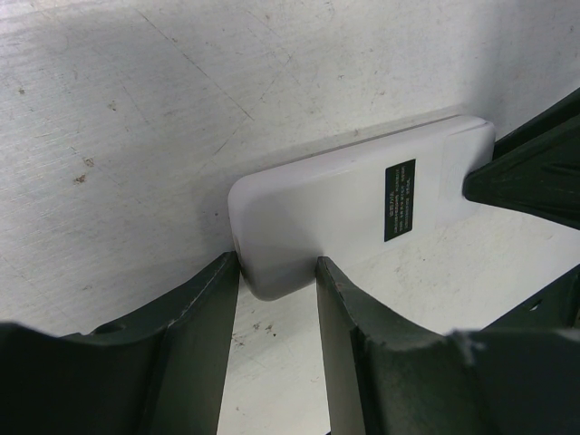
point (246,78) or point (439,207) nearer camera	point (246,78)
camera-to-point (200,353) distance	89 millimeters
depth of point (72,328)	131 millimeters
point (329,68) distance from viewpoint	139 millimeters
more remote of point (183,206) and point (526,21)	point (526,21)
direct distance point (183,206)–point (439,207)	120 millimeters
